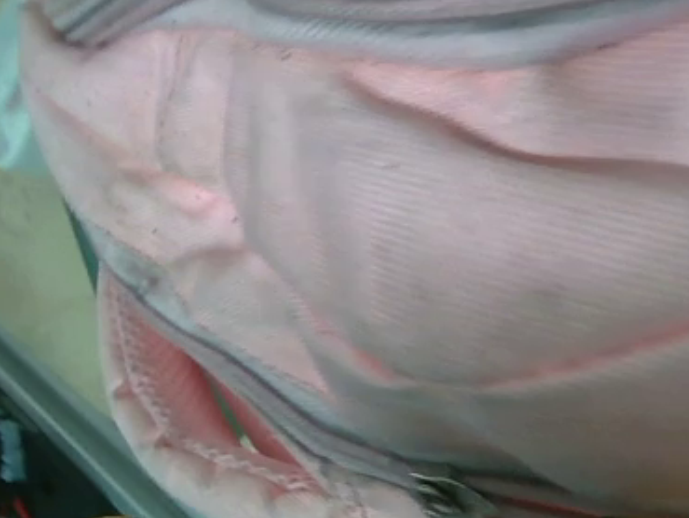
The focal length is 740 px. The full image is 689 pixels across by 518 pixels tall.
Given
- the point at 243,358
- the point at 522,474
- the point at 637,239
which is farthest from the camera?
the point at 243,358

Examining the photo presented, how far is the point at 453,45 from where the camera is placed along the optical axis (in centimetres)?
8.4

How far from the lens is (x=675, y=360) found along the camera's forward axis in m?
0.07

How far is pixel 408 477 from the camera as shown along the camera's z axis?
10.9 cm

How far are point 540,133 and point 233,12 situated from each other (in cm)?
5.6

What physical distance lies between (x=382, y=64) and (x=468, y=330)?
0.111 ft

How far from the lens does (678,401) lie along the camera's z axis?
75 millimetres

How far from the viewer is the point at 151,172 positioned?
0.13 meters

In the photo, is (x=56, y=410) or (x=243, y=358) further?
(x=56, y=410)

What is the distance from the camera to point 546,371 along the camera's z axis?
81mm

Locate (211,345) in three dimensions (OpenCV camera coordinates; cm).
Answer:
(-2.3, 1.5, 12.9)

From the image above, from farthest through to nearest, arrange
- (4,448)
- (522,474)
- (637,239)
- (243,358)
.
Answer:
(4,448) → (243,358) → (522,474) → (637,239)

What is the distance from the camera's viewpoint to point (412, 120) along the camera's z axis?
8.6 centimetres

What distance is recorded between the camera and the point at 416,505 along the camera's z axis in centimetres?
10.9

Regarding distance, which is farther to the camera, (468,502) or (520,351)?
(468,502)

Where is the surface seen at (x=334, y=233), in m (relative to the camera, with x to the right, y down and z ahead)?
(-0.001, -0.003, 0.093)

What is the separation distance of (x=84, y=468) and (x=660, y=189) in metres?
0.39

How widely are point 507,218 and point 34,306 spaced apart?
0.43 meters

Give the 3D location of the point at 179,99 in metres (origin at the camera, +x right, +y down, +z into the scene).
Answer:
(-0.027, -0.026, 0.123)

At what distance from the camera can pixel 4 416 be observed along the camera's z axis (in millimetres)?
437

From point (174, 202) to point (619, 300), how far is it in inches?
3.15

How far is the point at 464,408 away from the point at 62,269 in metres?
0.40

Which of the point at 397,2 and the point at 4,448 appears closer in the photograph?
the point at 397,2
